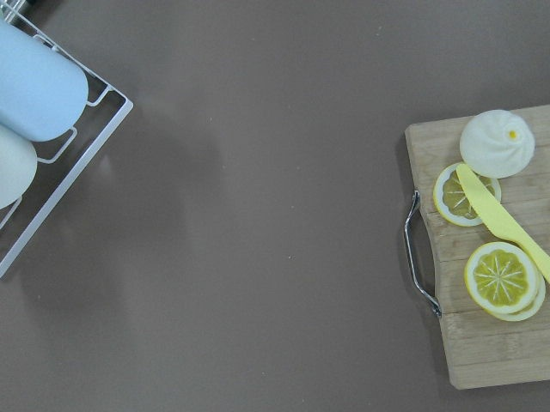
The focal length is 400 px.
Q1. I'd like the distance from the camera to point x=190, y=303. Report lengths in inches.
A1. It's 14.5 in away.

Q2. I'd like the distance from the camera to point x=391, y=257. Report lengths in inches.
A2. It's 14.2 in away.

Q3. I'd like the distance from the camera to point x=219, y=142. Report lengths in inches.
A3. It's 15.2 in away.

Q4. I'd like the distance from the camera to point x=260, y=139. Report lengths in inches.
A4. It's 15.1 in away.

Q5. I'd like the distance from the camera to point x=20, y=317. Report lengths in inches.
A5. It's 14.8 in away.

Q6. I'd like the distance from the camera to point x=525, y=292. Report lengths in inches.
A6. It's 12.5 in away.

